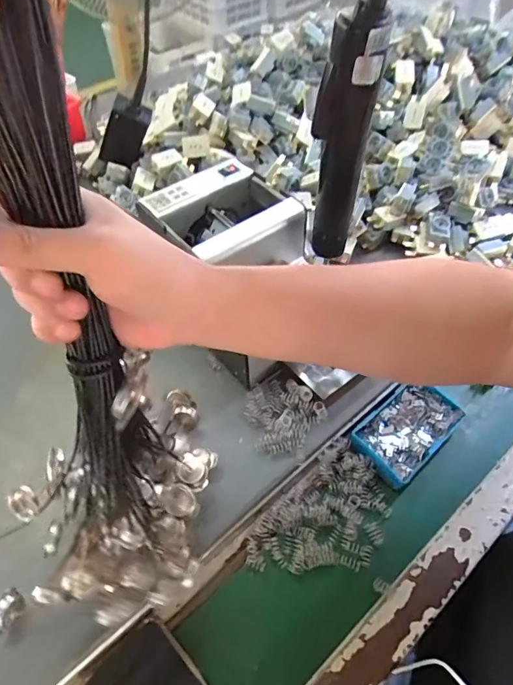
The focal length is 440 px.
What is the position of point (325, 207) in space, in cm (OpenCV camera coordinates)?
(6.0, -11.7, 39.0)

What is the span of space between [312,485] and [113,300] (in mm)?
296

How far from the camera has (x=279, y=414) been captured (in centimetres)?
45.1

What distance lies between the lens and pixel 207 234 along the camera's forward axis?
457 millimetres

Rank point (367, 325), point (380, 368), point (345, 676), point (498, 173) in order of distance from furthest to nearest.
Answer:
point (498, 173)
point (345, 676)
point (380, 368)
point (367, 325)

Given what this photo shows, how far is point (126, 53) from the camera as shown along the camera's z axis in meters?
1.073

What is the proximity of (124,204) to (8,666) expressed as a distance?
51.3 centimetres

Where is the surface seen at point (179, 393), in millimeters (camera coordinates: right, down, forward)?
(-77, 51, 444)

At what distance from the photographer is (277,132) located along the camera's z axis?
2.033 ft

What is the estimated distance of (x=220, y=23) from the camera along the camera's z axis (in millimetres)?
1929

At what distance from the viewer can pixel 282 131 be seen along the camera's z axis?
0.616m

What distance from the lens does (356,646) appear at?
36.8 cm

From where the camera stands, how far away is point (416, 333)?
0.295m

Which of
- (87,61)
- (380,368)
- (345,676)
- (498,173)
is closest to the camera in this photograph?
(380,368)

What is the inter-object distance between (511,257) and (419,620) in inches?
17.27

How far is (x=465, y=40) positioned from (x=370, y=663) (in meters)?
0.884

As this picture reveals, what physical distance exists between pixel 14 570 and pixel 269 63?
27.61 inches

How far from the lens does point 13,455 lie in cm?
44.0

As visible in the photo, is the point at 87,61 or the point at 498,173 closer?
the point at 498,173

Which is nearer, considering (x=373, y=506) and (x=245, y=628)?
(x=245, y=628)

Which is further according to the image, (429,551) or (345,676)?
(429,551)

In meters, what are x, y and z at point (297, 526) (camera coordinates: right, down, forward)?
(0.038, 0.173, 0.415)

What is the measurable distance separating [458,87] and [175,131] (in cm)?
44.8
